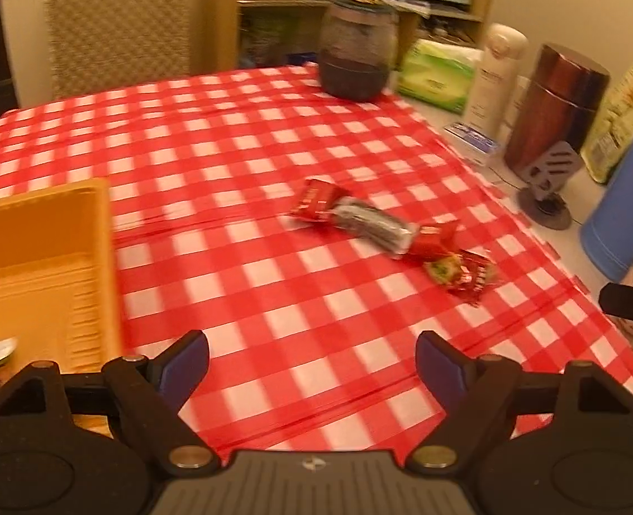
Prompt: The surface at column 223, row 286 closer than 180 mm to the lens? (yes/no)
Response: no

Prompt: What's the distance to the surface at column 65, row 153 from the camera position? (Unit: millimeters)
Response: 467 mm

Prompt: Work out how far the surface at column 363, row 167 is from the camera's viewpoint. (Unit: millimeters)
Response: 510 mm

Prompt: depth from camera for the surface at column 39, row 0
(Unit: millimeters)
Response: 942 mm

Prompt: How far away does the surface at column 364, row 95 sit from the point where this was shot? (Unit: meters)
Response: 0.635 m

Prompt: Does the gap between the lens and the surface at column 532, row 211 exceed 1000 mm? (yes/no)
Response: no

